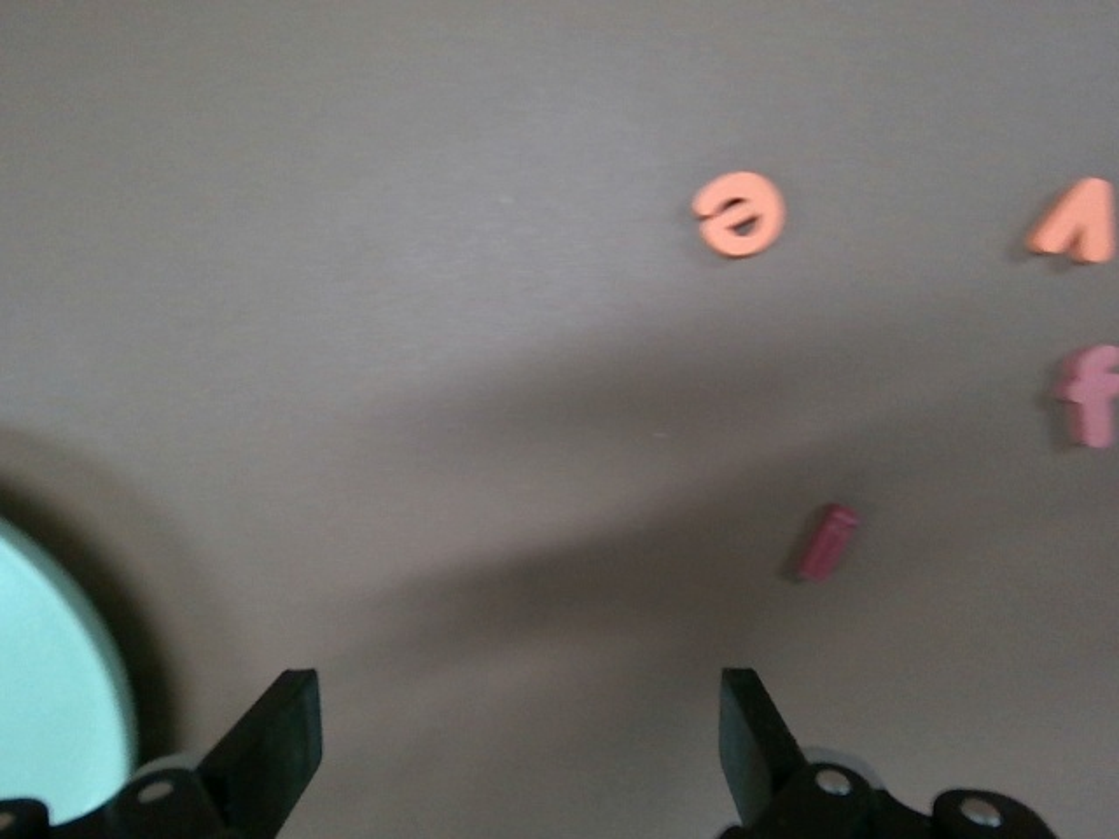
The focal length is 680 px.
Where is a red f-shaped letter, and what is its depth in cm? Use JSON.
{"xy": [1088, 394], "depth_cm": 21.7}
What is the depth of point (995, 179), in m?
0.21
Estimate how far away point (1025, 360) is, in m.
0.22
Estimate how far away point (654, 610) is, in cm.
24.2
